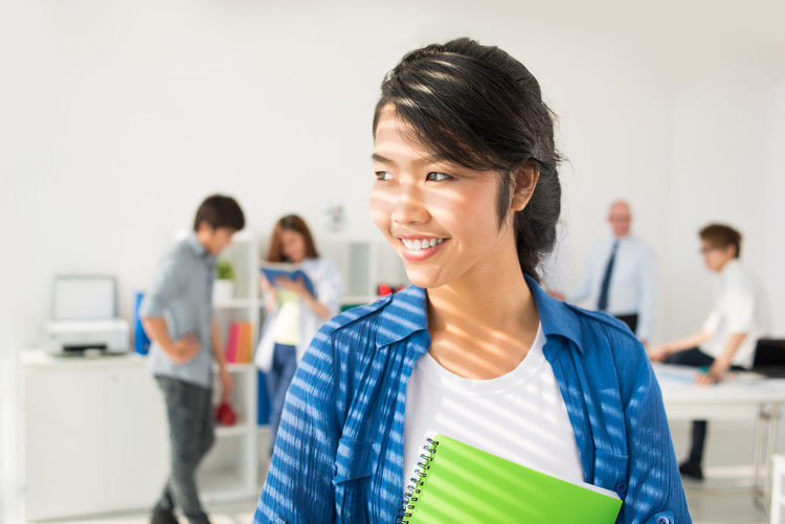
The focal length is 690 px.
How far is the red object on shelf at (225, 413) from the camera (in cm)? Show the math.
Endpoints: (225, 401), (225, 425)
Actual span ≈ 15.7 cm
Span in pixels = 425 - 401 = 24 px
Distance from the camera = focal length · actual span / span in pixels = 690 · 15.7 / 24 = 451.4 cm
